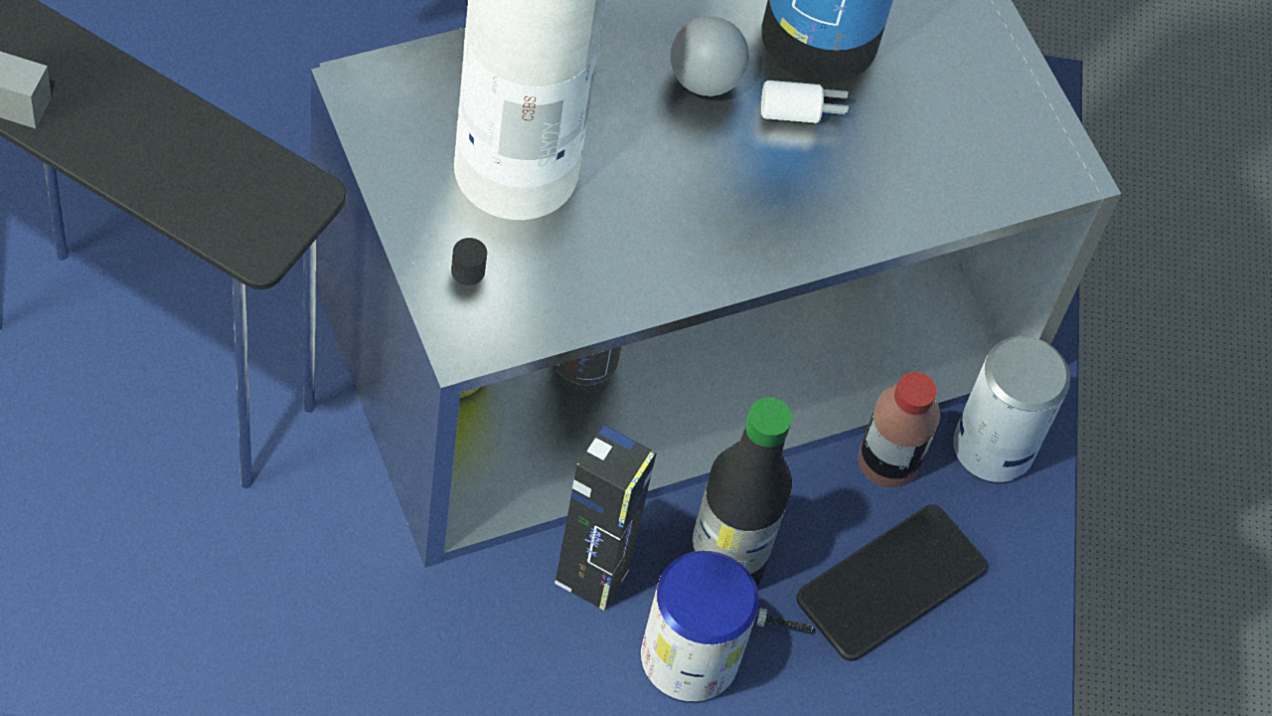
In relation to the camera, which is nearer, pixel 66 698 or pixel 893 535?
pixel 66 698

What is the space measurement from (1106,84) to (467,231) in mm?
1523

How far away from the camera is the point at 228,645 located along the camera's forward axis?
1952 millimetres

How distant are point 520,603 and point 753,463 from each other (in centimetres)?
24.2

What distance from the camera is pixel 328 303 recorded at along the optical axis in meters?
2.083

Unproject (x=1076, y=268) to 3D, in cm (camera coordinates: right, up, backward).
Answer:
(33.1, 6.8, -199.2)

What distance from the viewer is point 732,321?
83.72 inches

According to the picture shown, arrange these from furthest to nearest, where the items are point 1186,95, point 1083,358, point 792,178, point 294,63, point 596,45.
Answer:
point 1186,95 → point 1083,358 → point 294,63 → point 792,178 → point 596,45

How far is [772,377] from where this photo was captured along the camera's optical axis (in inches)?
82.83

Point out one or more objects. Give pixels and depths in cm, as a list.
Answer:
- bottle [900,432]: 201.1 cm

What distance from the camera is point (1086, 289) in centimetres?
302.1

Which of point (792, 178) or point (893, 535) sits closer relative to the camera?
point (792, 178)

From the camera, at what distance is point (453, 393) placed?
70.22 inches

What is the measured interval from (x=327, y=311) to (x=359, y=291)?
0.154m

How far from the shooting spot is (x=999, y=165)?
1.915 metres

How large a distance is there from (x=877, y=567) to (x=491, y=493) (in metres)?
0.302

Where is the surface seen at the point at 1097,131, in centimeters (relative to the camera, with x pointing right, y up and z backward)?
(54.7, 26.8, -313.9)

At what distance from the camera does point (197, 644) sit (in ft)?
6.396
